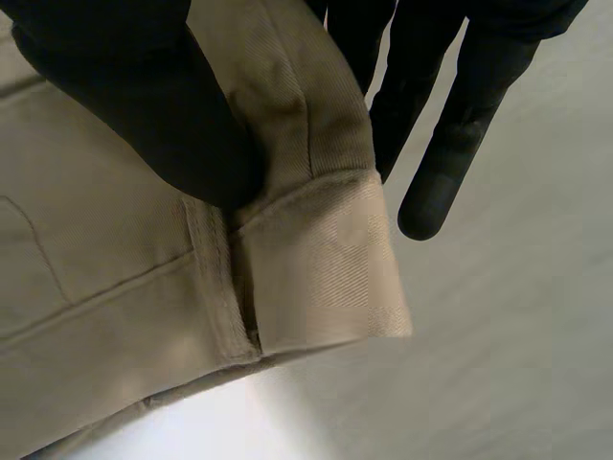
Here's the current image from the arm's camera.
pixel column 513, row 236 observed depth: 519 mm.
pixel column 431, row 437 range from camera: 573 mm.
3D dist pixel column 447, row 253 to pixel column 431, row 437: 286 mm.
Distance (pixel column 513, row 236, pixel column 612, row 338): 182 mm.
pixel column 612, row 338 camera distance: 497 mm.
